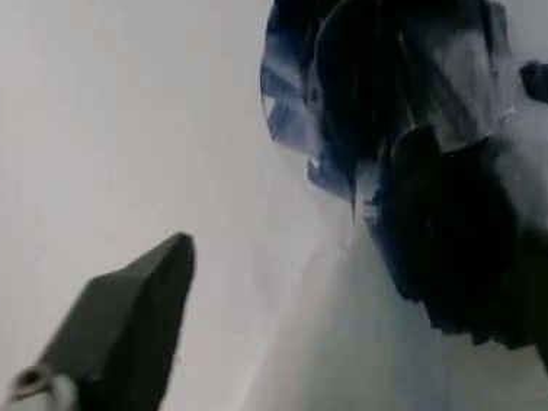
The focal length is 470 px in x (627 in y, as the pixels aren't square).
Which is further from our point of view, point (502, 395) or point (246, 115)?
point (246, 115)

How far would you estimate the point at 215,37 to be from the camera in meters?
0.16

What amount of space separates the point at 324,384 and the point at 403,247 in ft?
0.18

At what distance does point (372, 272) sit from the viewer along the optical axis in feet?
0.45

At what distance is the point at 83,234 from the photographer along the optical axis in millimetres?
219

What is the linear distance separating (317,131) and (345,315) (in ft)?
0.17

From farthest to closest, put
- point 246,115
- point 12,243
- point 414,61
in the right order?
1. point 12,243
2. point 246,115
3. point 414,61

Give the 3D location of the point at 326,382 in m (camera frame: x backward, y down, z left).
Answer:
(-0.151, 0.044, -0.017)

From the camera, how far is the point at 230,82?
159 millimetres

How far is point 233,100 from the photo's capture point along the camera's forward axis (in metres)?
0.16

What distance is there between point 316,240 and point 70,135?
0.12 metres

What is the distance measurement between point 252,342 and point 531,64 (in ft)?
0.39

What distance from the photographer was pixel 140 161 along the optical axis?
0.19 m

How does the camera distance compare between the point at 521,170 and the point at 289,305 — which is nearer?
the point at 521,170

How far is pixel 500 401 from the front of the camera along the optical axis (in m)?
0.13

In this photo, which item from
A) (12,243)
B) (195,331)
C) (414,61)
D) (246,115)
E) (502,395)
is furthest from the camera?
(12,243)

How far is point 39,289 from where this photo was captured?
24.9 centimetres

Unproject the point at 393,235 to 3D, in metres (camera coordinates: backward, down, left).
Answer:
(-0.112, 0.006, -0.029)

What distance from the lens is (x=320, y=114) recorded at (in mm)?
109

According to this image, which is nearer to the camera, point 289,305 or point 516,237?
point 516,237

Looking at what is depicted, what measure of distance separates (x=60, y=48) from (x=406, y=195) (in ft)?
0.50

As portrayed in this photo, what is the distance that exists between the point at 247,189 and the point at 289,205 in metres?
0.02

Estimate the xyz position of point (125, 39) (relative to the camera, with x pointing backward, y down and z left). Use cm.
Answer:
(-17.8, -4.5, 5.4)
